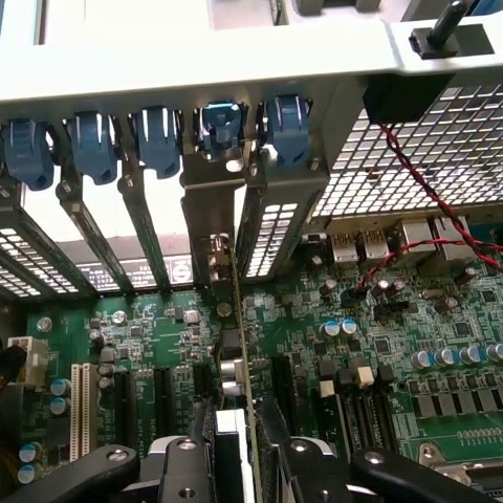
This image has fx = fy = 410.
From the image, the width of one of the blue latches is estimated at 1.3 cm.
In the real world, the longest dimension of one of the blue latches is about 2.1 cm.
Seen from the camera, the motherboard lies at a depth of 22.2 cm.
